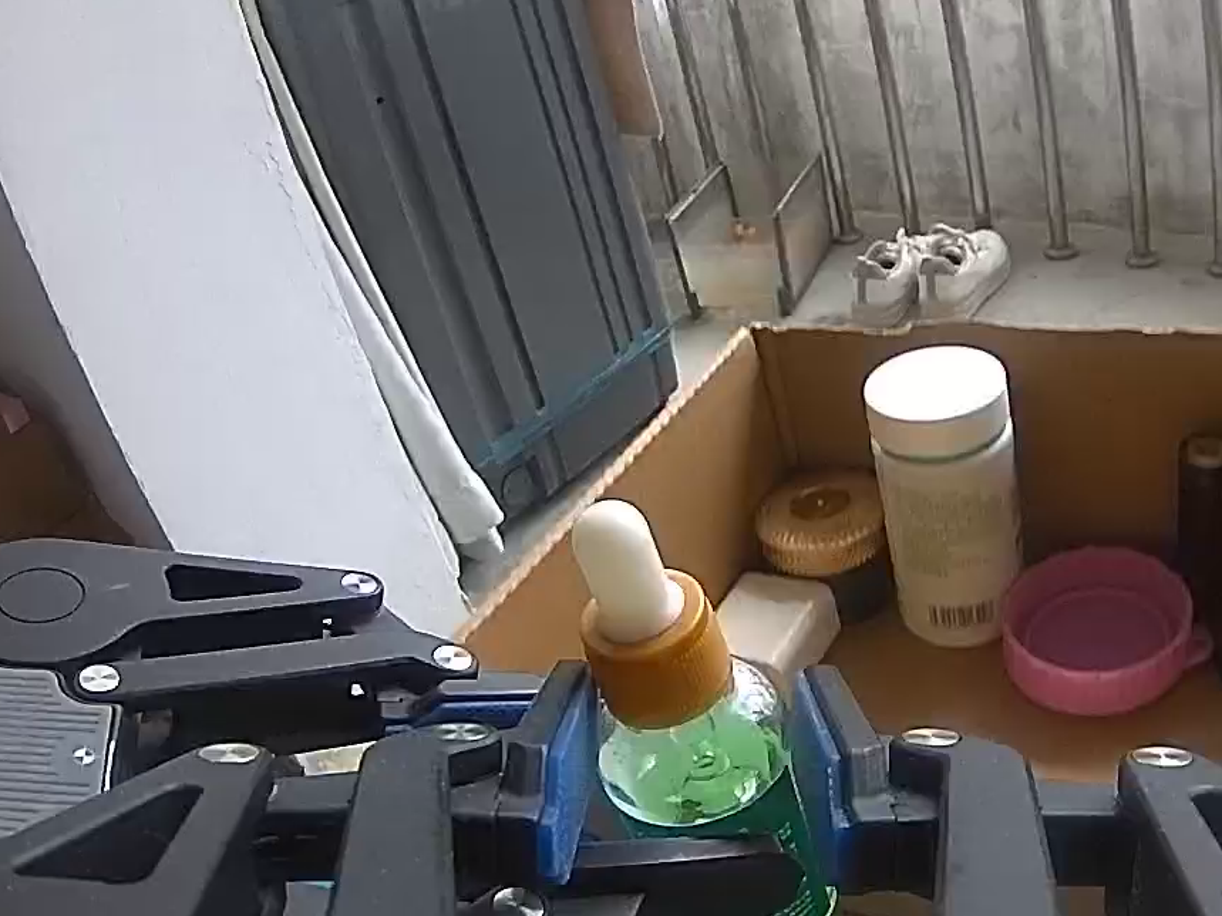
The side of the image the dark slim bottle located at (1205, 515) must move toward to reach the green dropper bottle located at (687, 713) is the left.
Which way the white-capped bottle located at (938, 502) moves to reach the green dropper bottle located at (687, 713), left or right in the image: left.
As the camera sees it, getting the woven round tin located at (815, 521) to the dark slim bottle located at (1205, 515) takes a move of 13 cm to the right, 1 cm up and 8 cm back.
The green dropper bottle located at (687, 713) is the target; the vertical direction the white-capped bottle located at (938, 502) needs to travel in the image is down.
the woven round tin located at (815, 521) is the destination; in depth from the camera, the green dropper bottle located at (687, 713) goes farther
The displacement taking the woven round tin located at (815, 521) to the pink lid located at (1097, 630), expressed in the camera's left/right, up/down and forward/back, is 10 cm to the right, 4 cm down and 5 cm back.
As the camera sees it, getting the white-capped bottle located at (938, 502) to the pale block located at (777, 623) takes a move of 5 cm to the left, 5 cm down and 3 cm forward.
